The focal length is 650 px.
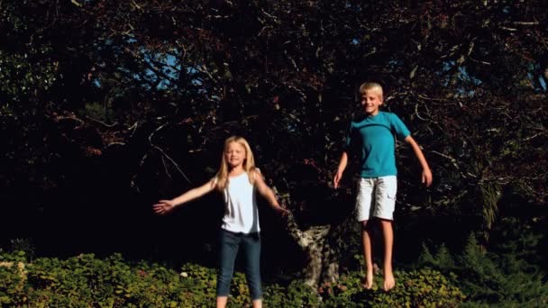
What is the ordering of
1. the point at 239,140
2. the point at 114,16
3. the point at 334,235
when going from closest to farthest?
1. the point at 239,140
2. the point at 114,16
3. the point at 334,235

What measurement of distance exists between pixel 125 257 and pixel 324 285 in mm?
6879

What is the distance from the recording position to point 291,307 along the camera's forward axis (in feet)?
27.7

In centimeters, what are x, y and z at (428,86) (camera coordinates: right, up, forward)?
(239, 104, 1008)

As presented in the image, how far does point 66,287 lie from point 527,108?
7477 millimetres

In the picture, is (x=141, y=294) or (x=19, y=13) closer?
(x=141, y=294)

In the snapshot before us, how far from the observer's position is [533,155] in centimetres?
1105

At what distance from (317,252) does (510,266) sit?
322cm

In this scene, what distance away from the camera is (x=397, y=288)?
870cm

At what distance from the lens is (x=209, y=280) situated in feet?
29.9

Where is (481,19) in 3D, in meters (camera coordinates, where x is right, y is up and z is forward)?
(3.15, 2.05, 9.91)

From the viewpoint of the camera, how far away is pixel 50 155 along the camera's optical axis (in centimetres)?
1291

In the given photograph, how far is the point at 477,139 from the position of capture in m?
10.8

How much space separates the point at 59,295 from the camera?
7965 millimetres

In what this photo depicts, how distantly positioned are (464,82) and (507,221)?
2501 mm

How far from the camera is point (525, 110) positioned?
1044cm

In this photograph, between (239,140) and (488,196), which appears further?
(488,196)

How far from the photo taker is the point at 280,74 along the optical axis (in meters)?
9.72

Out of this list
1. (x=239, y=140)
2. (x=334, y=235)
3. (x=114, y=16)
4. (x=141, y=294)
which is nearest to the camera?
(x=239, y=140)

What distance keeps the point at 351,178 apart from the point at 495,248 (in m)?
4.50

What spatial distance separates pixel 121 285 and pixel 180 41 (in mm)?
3737

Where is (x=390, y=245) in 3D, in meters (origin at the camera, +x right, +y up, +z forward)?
(1.06, -0.83, 5.93)

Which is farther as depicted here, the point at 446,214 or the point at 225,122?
the point at 446,214
